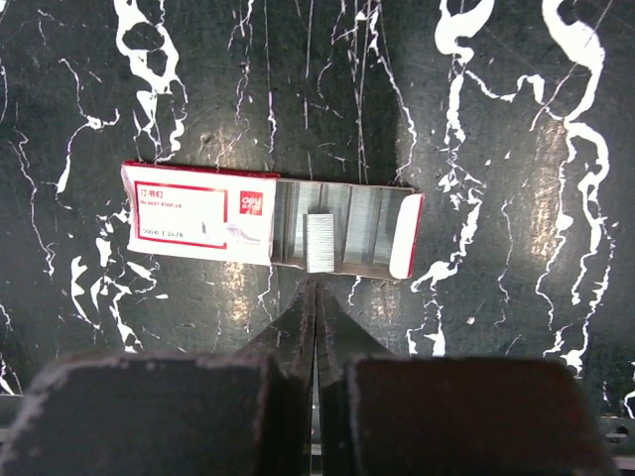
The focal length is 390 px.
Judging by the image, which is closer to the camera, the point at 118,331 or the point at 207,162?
the point at 207,162

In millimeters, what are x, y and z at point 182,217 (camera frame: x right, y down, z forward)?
(-61, -11, 170)

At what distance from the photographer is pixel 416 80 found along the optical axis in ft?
0.514

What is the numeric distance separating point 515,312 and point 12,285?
0.253 m

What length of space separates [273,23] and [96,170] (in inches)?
4.07

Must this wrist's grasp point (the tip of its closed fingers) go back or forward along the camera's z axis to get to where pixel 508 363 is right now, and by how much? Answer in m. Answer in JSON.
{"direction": "back", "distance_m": 0.115}

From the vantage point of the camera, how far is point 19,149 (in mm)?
178

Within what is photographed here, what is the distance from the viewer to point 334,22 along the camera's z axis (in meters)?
0.153

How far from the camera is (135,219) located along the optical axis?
0.171m

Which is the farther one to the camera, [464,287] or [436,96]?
[464,287]

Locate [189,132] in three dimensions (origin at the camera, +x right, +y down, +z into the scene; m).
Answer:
(-0.058, -0.048, 0.170)

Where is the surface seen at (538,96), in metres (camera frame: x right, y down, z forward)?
(0.087, -0.059, 0.155)

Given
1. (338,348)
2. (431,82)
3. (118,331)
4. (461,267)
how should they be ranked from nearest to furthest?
(338,348), (431,82), (461,267), (118,331)

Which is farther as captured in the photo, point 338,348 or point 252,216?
point 252,216

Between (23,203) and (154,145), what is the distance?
0.247 feet

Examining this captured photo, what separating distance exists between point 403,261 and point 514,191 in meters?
0.056

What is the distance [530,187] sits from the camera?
0.542 feet

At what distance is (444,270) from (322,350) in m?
0.113

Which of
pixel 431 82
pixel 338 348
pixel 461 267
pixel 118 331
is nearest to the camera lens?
pixel 338 348

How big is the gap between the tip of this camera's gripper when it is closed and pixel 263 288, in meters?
0.048

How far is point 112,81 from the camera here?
0.166m

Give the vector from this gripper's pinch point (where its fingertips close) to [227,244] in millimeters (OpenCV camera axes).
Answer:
(-40, -18, 22)

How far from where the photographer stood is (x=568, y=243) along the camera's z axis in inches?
6.73

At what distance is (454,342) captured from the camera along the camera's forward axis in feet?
0.621

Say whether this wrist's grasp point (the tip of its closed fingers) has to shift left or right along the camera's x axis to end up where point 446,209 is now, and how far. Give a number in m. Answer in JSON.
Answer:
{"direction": "right", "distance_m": 0.057}

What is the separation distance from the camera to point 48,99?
171 mm

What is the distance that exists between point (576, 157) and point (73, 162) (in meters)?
0.222
